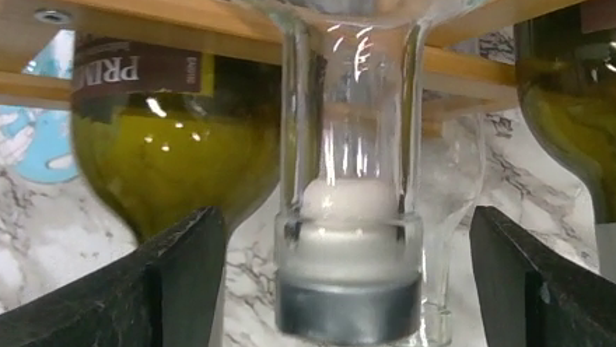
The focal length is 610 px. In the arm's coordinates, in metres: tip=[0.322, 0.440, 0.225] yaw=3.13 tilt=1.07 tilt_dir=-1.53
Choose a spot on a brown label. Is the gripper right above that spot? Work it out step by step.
Brown label: at (118, 67)
Where the gripper would land: (350, 219)
Error right in the image ≈ -0.072 m
Error up in the image ≈ 0.047 m
Image right, in the arm's axes = (cos(yaw), sin(yaw)) = (cos(3.13), sin(3.13)) = (-1.000, 0.012)
Image up, in the arm's axes = (-sin(yaw), cos(yaw)) = (-0.012, -1.000)
Move = error right * image right + error up * image up = -0.072 * (-1.000, 0.012) + 0.047 * (-0.012, -1.000) = (0.071, -0.048) m
Target = tip + move = (0.322, 0.440) + (0.071, -0.048) = (0.393, 0.392) m
Length of the move = sqrt(0.071^2 + (-0.048)^2) = 0.086 m
Lined up (within 0.02 m)? 0.086 >= 0.02, so no
